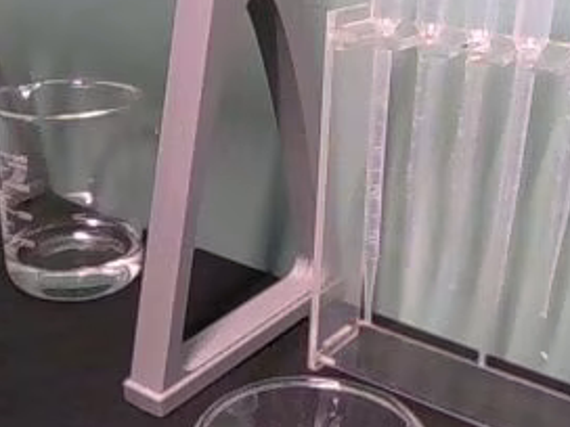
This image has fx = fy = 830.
Camera-to-point (x=11, y=373) range (millimetres)? Leave out the unit.
Answer: 425
How much is the distance from point (x=242, y=206) to point (x=395, y=254) (millimetres)? Leave out the unit.
Answer: 119
Say the depth of point (x=395, y=254). In millimetres, please. Leave out the unit.
Answer: 475
What distance separates point (x=99, y=130) from the camera (millimetres)? Leave out the unit.
Answer: 466
Calculate the distance from point (x=462, y=277) to point (x=286, y=262). In millimetres, please. Leave out the unit.
Answer: 128
In this picture, how far from the camera is point (x=242, y=206) (millimetres)? Leave out the unit.
Answer: 545
Point (x=395, y=371) — depth (millimetres)? Leave out the unit.
Answer: 426
